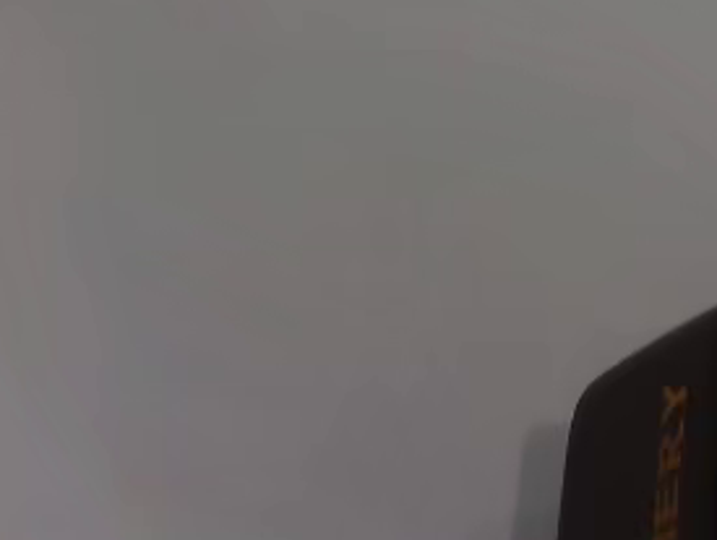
If you stretched a string from pixel (413, 144) straight to pixel (418, 186), how long would it be (mm)?
=> 10 mm
Are the camera and pixel (481, 241) separated by more than 180 mm?
A: Yes
B: No
=> A
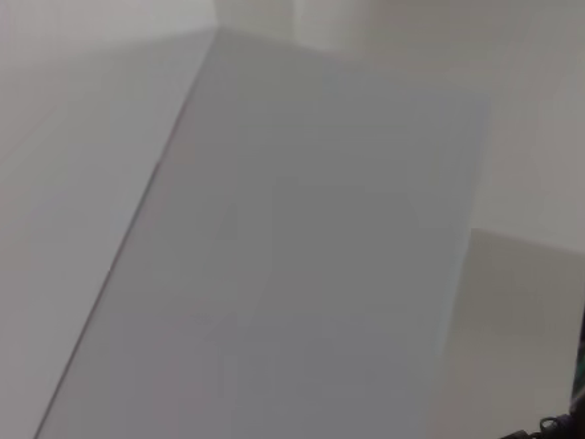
If you stretched a string from pixel (315, 13) straight to pixel (401, 340), how long would it be?
A: 1025 mm
B: 2017 mm
=> A
Are the camera and pixel (455, 55) separated by more than 1000 mm?
A: Yes
B: No
=> A
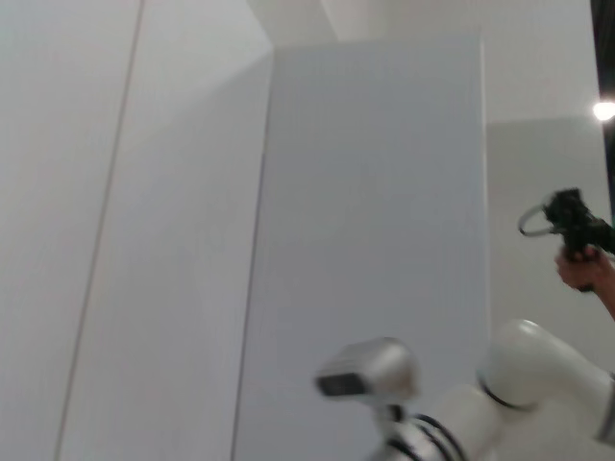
If you stretched a string from pixel (553, 173) straight to pixel (28, 329), how long would it be?
A: 1737 mm
B: 811 mm
=> A
Are the camera and pixel (42, 350) separated by more than 250 mm?
A: Yes
B: No
=> A
